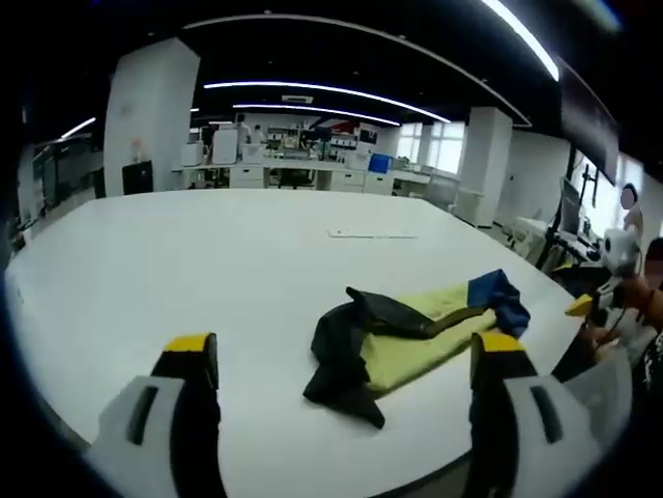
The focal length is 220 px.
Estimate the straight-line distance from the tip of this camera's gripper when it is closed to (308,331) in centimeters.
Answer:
19.5

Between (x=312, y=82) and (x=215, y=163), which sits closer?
(x=215, y=163)

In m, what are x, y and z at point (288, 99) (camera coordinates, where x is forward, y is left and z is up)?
(5.164, 1.513, 4.219)

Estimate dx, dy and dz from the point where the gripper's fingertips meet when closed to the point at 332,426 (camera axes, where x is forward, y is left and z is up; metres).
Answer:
(0.047, 0.007, -0.139)

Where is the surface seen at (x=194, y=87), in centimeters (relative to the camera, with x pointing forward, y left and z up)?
(206.9, 221.1, 237.5)

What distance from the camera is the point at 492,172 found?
136.24 inches

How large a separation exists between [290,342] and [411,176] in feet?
10.652

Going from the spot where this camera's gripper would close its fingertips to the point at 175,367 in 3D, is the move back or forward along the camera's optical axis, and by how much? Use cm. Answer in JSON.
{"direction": "back", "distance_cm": 6.5}

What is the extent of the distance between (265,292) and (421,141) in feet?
23.388

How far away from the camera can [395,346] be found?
28.6 centimetres

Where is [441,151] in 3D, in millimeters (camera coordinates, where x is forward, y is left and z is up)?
(5390, -2889, 2676)

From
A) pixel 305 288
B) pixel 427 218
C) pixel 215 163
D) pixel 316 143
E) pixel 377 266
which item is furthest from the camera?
pixel 316 143

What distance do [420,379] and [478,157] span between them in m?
4.786

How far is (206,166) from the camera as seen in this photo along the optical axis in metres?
1.997

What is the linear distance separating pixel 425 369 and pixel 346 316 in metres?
0.135

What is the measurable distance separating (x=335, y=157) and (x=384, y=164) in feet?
11.692

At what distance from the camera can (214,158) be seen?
200.9 cm

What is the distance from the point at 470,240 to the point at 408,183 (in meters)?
2.944

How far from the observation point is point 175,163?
1954 mm

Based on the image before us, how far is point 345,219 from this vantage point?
0.780m

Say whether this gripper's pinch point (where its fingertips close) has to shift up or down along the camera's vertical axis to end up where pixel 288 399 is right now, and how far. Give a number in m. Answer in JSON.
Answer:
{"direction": "down", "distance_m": 0.121}

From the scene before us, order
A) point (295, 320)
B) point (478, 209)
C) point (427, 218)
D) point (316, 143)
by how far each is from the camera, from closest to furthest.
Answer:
point (295, 320), point (427, 218), point (478, 209), point (316, 143)

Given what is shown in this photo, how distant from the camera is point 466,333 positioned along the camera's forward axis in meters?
0.295

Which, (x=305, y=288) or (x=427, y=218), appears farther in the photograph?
(x=427, y=218)

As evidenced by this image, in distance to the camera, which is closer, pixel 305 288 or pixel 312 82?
pixel 305 288

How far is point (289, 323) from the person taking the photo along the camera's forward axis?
0.308 meters

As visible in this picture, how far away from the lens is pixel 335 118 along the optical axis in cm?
600.9
